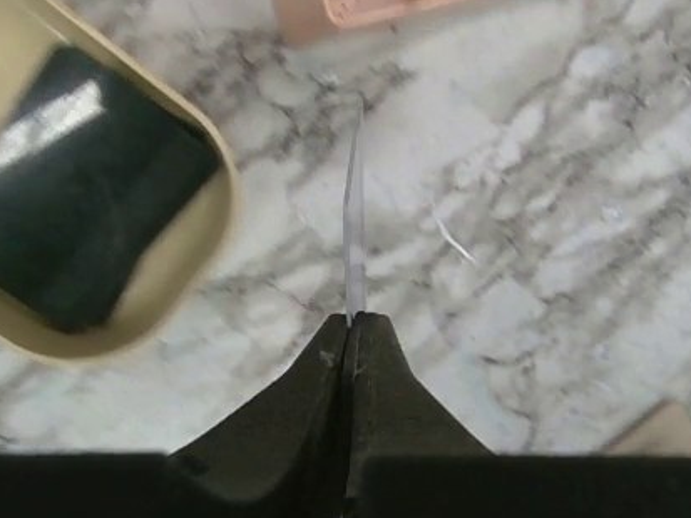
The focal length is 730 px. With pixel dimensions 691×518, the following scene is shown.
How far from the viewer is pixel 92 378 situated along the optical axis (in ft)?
0.980

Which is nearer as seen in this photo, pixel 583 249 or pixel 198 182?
pixel 198 182

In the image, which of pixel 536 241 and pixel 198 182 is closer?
pixel 198 182

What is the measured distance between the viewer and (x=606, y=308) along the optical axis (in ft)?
1.133

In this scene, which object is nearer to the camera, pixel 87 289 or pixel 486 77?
pixel 87 289

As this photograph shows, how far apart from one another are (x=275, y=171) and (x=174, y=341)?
8.1 centimetres

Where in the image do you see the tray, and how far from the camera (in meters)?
(169, 294), 0.279 meters

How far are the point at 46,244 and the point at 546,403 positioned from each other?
23.3 centimetres

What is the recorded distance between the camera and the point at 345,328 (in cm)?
13.4

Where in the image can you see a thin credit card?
[355,214]

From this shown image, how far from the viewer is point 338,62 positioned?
0.296 metres

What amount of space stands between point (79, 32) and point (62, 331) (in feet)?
0.358

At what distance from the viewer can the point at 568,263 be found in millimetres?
336

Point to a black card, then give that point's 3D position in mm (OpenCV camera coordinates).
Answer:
[74,187], at (-97, -26, 266)

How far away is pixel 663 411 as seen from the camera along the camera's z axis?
36.4cm

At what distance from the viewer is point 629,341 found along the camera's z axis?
35.2cm

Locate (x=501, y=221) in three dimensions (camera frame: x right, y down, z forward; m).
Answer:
(0.071, -0.017, 0.324)

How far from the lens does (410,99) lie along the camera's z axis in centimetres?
30.5

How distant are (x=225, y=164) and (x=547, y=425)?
202 mm

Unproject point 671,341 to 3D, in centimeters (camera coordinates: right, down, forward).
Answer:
(16.5, 4.2, 35.8)
